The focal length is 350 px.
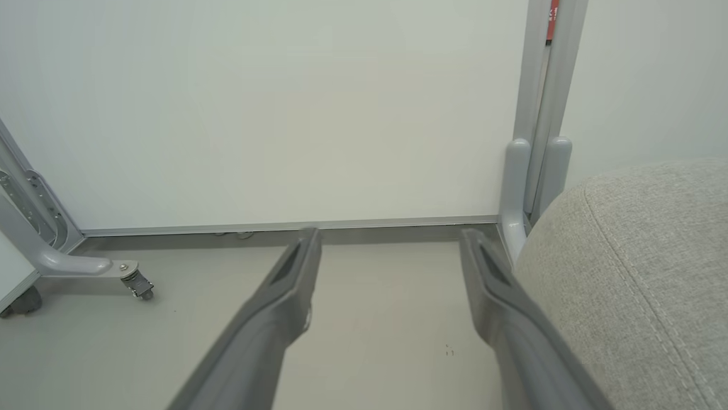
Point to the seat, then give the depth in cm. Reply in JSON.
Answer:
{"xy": [668, 296], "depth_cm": 18.3}

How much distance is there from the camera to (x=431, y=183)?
641mm

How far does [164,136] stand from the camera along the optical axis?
64.4cm

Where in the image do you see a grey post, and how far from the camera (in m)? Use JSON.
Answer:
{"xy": [548, 161], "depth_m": 0.578}

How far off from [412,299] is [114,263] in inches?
23.12

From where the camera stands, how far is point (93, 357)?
0.604 m

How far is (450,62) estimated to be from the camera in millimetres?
524

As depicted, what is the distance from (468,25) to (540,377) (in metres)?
0.535

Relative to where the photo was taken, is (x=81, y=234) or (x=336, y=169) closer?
(x=336, y=169)

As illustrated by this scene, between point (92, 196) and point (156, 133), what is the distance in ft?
0.811

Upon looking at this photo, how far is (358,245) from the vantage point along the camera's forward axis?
75.7 cm

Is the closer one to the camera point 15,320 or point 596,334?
point 596,334

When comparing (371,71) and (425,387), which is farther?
(371,71)

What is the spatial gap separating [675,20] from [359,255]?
63.7 cm

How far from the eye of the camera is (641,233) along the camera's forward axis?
223 mm

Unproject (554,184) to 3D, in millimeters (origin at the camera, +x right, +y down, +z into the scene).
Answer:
(336, -36, 597)

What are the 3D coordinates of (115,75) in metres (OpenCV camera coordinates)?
(-0.415, -0.217, 0.589)

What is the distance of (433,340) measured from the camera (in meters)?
0.541

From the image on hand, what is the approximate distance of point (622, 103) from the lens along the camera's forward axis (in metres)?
0.524
